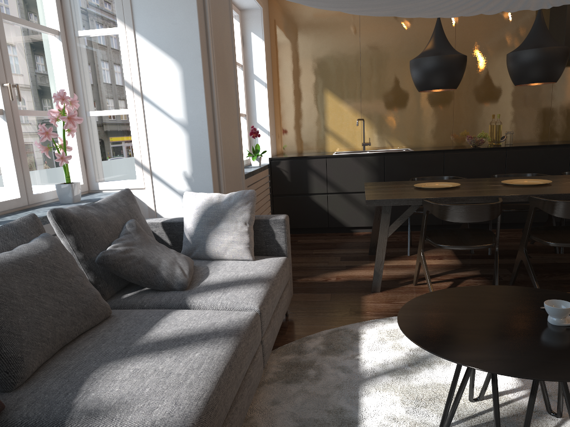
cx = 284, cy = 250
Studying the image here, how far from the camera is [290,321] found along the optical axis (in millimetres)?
3125

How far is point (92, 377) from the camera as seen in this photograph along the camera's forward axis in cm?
160

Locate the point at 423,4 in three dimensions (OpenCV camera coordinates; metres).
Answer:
(0.32, -0.56, 1.13)

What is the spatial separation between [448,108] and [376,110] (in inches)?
33.0

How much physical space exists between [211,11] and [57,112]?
126 centimetres

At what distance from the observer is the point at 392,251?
186 inches

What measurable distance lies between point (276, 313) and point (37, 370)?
1.26 meters

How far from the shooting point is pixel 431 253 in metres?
4.56

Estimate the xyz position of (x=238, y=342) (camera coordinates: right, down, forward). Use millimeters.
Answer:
(-179, 354, 1897)

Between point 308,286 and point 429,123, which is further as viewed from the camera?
point 429,123

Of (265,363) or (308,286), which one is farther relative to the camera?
(308,286)

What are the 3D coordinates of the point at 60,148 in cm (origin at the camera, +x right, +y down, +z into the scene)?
(-140, -64, 308)

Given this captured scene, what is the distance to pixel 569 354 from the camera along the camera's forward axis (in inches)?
59.0

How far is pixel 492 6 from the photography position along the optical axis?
1.18 m

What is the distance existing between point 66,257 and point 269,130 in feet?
13.1

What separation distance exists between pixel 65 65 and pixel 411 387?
3.02 metres

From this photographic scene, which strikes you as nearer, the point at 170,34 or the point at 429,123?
the point at 170,34

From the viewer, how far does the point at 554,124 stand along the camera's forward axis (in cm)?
567

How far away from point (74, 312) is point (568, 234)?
308 centimetres

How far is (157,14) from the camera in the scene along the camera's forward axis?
10.7 ft

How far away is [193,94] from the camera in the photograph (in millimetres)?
3359

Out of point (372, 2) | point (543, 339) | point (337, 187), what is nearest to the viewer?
point (372, 2)

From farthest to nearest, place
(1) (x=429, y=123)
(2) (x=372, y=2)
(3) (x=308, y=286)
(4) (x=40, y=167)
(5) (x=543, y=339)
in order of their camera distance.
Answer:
(4) (x=40, y=167) > (1) (x=429, y=123) > (3) (x=308, y=286) > (5) (x=543, y=339) > (2) (x=372, y=2)
